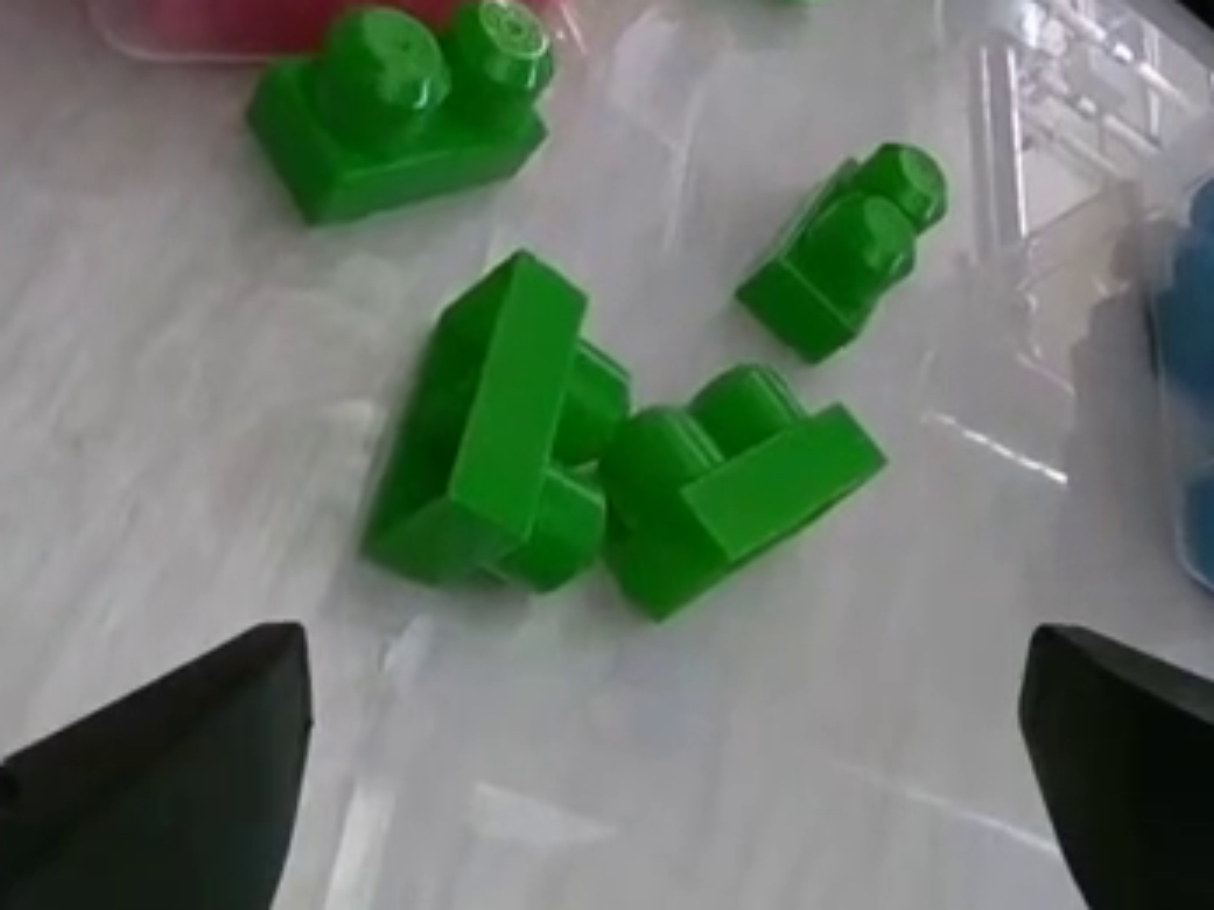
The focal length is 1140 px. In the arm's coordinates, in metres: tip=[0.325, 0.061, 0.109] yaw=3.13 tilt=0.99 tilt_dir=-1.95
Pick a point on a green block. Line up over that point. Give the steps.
Green block: pixel (397, 120)
Spot straight below the gripper: (306, 901)
Offset right in the image ≈ -0.009 m (measured parallel to the ground, though from here the point appears right of the landing spot)
Offset up in the image ≈ 0.149 m
Image right, in the arm's axes = (cos(yaw), sin(yaw)) = (cos(3.13), sin(3.13)) = (-1.000, 0.012)
Image up, in the arm's axes = (-sin(yaw), cos(yaw)) = (-0.012, -1.000)
Move = offset right · image right + offset up · image up = -0.009 · (-1.000, 0.012) + 0.149 · (-0.012, -1.000) = (0.007, -0.149) m
Goal = tip + move = (0.325, 0.061) + (0.007, -0.149) = (0.332, -0.088) m
Distance to move = √(0.007² + (-0.149)²) = 0.149 m
Lined up to begin with (within 0.02 m)? 0.149 ≥ 0.02, so no
